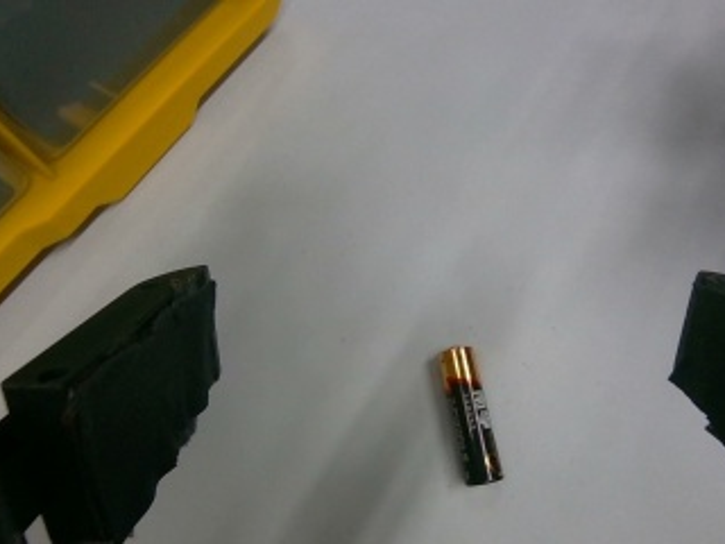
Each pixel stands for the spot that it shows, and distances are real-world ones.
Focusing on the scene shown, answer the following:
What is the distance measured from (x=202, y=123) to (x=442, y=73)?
119 mm

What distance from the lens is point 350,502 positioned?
0.175 meters

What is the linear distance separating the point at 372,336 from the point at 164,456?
0.417 feet

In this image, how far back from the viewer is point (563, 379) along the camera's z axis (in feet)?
0.628

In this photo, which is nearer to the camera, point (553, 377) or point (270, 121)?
point (553, 377)

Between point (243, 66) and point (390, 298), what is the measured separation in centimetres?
13.7

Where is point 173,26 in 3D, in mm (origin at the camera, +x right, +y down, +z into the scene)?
(-78, -102, 209)

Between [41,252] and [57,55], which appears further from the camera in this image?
[41,252]

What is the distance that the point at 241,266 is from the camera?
8.12 inches

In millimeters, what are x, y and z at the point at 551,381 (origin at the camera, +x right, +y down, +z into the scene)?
(76, 44, 191)

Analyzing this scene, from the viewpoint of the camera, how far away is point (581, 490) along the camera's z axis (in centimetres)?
17.6

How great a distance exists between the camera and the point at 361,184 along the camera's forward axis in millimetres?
222

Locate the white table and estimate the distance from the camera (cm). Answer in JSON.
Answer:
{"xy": [556, 137], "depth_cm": 23.3}

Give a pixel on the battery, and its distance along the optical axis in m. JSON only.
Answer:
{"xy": [470, 413], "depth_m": 0.172}

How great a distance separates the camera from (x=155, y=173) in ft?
0.725

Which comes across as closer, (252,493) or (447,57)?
(252,493)

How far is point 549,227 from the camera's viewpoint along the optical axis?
8.49 inches

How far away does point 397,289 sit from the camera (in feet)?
0.669

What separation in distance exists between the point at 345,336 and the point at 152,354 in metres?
0.127
